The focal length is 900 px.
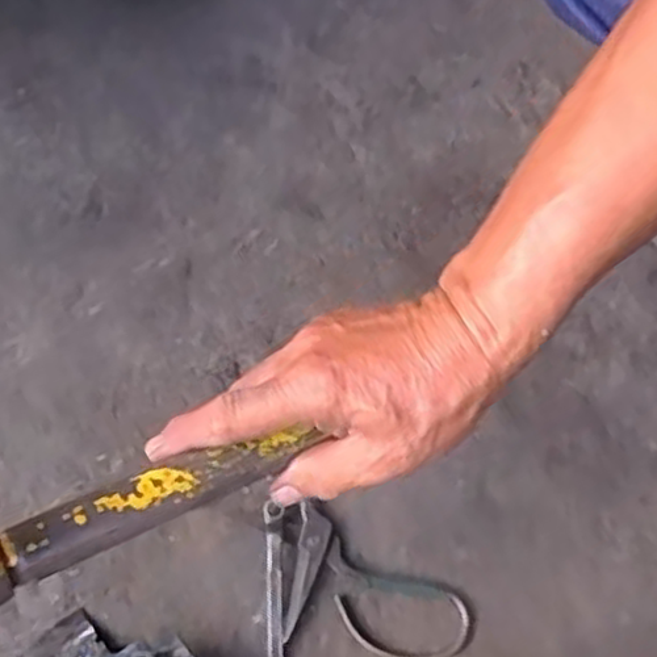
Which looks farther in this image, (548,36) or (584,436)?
(548,36)

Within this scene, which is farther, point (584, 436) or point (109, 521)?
point (584, 436)

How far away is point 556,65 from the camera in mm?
677

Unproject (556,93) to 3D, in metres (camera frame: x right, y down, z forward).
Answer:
(0.157, -0.164, 0.666)

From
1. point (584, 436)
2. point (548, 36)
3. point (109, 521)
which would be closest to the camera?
point (109, 521)

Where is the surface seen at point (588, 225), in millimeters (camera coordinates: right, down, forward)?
(95, -38, 353)

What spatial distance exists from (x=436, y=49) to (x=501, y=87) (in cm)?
5.5

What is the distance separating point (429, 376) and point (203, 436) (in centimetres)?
9.8

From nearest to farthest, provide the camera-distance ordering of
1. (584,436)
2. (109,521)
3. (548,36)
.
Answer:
(109,521), (584,436), (548,36)

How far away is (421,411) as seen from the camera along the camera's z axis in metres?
0.369

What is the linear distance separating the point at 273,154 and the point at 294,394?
0.303 m

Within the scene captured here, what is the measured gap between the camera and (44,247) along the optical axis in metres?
0.586

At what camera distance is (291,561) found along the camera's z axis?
1.703ft

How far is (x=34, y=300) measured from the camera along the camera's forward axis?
1.872 feet

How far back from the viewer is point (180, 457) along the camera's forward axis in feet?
1.255

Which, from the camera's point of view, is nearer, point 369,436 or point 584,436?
point 369,436

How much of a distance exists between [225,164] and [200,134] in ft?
0.108

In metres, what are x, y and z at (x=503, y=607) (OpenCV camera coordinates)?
(0.098, 0.160, 0.524)

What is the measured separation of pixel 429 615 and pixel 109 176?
0.350 m

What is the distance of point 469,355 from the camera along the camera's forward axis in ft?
1.218

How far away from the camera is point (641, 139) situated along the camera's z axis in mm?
341

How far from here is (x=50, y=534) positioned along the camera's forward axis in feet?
1.143

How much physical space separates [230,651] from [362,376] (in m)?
0.221
